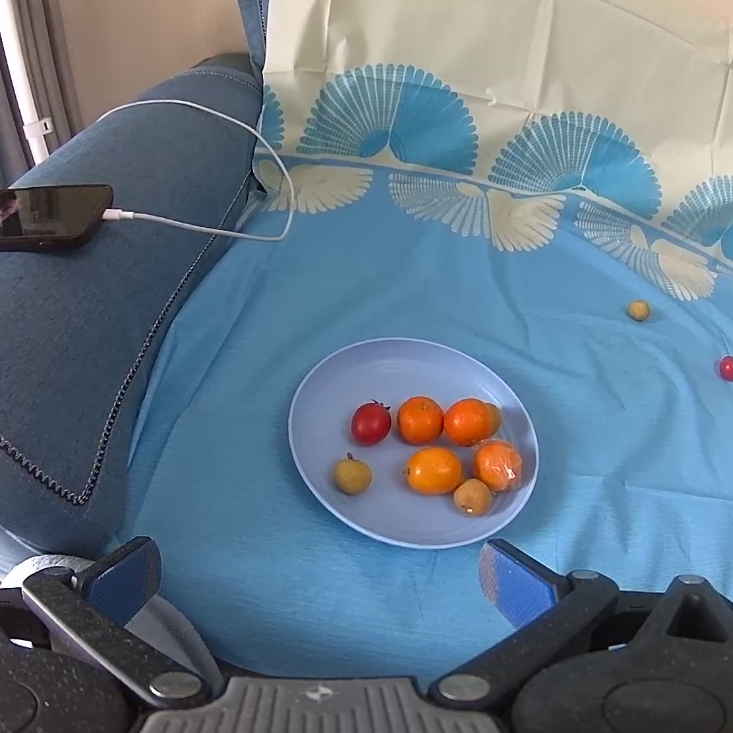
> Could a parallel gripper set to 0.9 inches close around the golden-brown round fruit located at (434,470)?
nope
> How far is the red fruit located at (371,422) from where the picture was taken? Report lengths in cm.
36.9 centimetres
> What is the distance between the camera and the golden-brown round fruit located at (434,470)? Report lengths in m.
0.340 metres
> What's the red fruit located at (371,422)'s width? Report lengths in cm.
3.1 centimetres
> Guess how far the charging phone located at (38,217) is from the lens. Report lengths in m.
0.291 metres
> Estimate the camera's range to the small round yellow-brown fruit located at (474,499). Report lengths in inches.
13.2 inches
